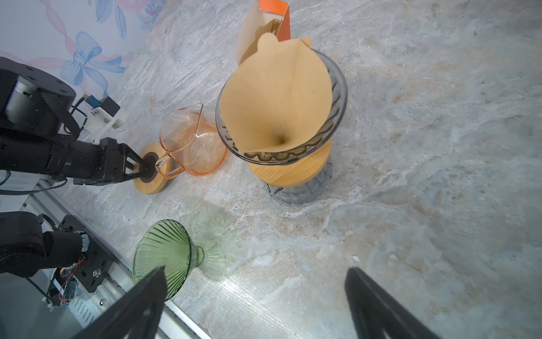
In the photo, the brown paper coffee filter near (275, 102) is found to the right of the gripper.
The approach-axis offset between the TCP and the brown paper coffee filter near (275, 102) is 14.5 cm.
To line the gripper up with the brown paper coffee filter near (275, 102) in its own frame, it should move 2.2 cm to the right and 5.6 cm up.
